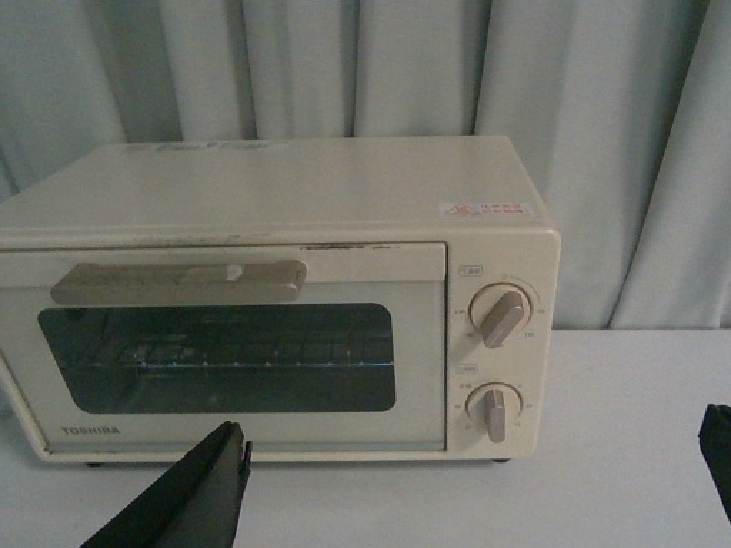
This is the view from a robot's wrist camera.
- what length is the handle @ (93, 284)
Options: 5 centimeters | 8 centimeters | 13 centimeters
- 13 centimeters
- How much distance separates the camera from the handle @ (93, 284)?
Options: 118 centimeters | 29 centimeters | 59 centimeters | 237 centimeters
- 29 centimeters
